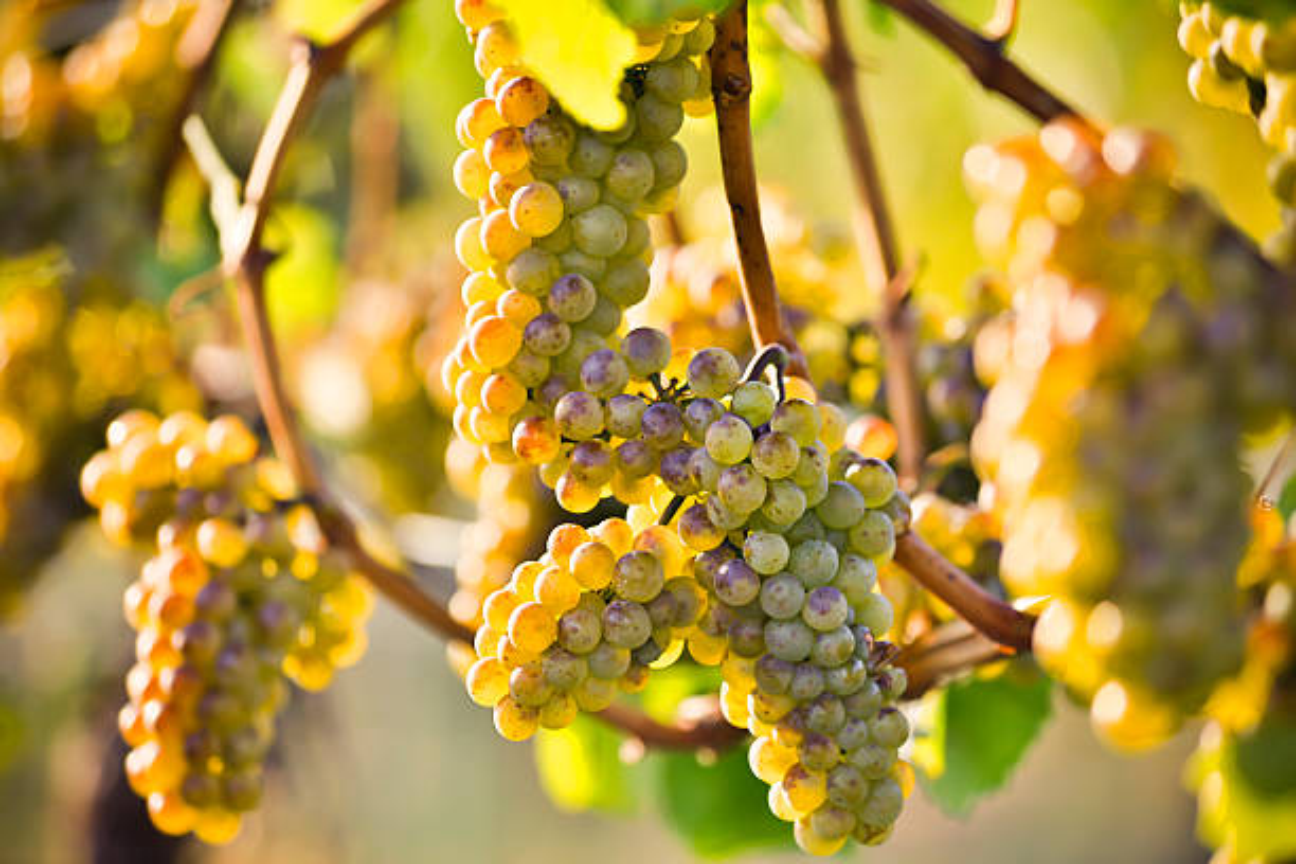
Of the green leaf at 979,735 and the grape stem at 964,594, the camera is farther from the green leaf.
Depth comparison of the bunch of green grapes at 217,610 and pixel 627,623: the farther is the bunch of green grapes at 217,610.
The distance between the lens and pixel 147,469 is 616 mm.
